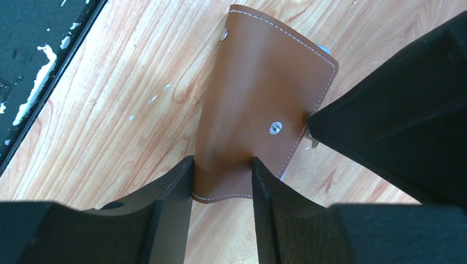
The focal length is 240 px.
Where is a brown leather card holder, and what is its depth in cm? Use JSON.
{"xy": [275, 71], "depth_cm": 13.0}
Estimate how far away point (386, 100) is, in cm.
9.7
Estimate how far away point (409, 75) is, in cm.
8.7
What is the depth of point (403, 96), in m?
0.090
